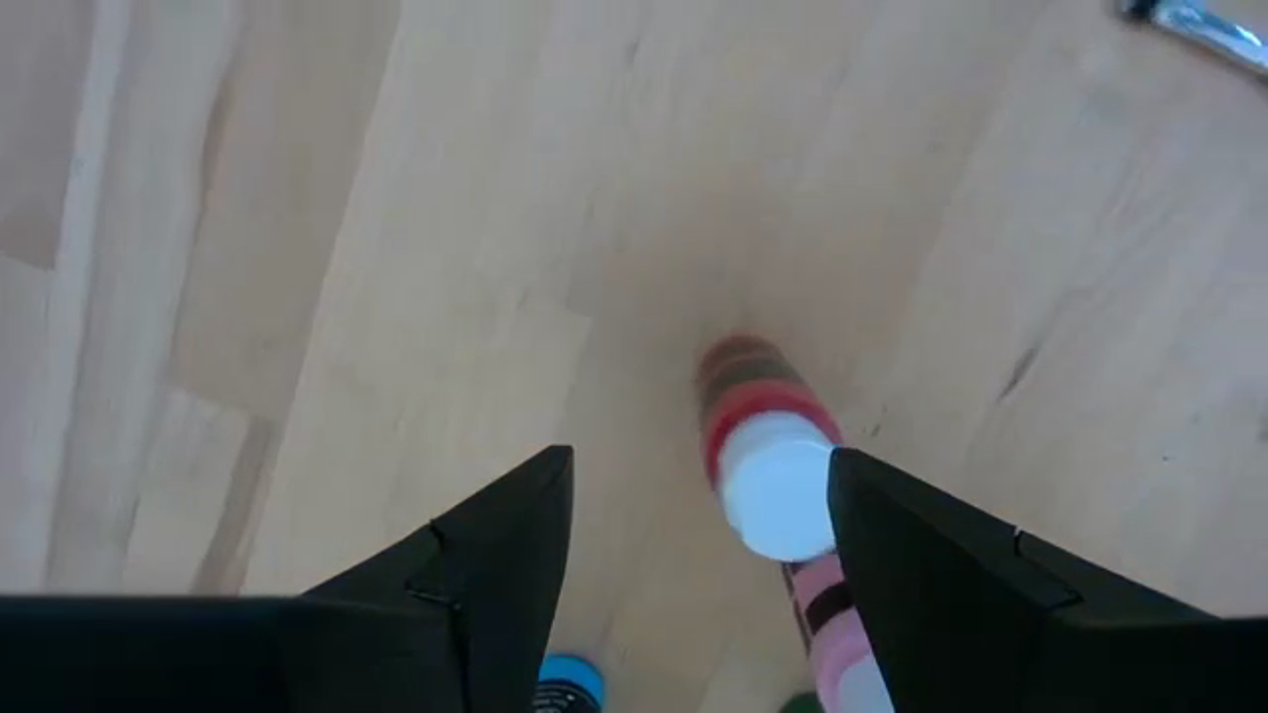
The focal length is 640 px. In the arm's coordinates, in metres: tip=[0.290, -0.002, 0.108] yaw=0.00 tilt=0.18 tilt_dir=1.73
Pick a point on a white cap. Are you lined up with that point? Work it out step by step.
White cap: at (777, 448)
Spot straight below the gripper: (679, 359)
Gap right in the image ≈ 0.017 m
Gap up in the image ≈ -0.002 m
Image right, in the arm's axes = (cos(yaw), sin(yaw)) = (cos(0.00), sin(0.00)) = (1.000, 0.000)
Image up, in the arm's axes = (-sin(yaw), cos(yaw)) = (0.000, 1.000)
Move = gap right × image right + gap up × image up = 0.017 × (1.000, 0.000) + (-0.002) × (0.000, 1.000) = (0.017, -0.002) m
New position = tip + move = (0.290, -0.002) + (0.017, -0.002) = (0.307, -0.004) m
Length of the move = √(0.017² + (-0.002)²) = 0.017 m
Lined up (within 0.02 m)? 0.017 < 0.02, so yes
